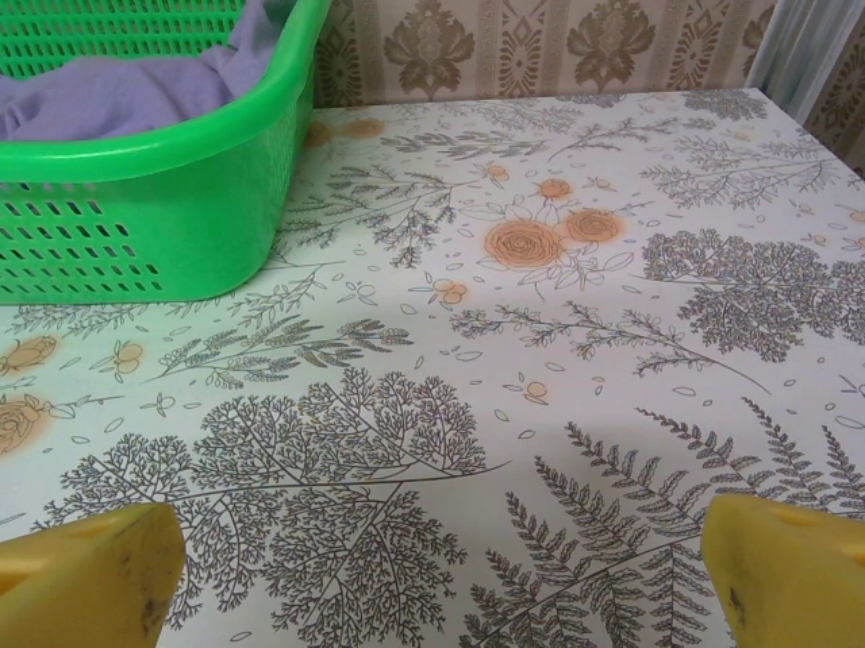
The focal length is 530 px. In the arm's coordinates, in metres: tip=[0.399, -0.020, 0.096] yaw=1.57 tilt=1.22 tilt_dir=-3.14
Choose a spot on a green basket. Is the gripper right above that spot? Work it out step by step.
Green basket: pixel (164, 215)
Spot straight below the gripper: (448, 645)
Gap right in the picture ≈ -0.102 m
Gap up in the picture ≈ 0.128 m
Picture right, in the arm's axes = (cos(yaw), sin(yaw)) = (cos(1.57), sin(1.57)) = (0.001, 1.000)
Picture up, in the arm's axes = (-sin(yaw), cos(yaw)) = (-1.000, 0.001)
Move = gap right × picture right + gap up × picture up = -0.102 × (0.001, 1.000) + 0.128 × (-1.000, 0.001) = (-0.128, -0.102) m
Target = tip + move = (0.399, -0.020) + (-0.128, -0.102) = (0.271, -0.122) m
Length of the move = √((-0.128)² + (-0.102)²) = 0.164 m
Lined up (within 0.02 m)? 0.164 ≥ 0.02, so no
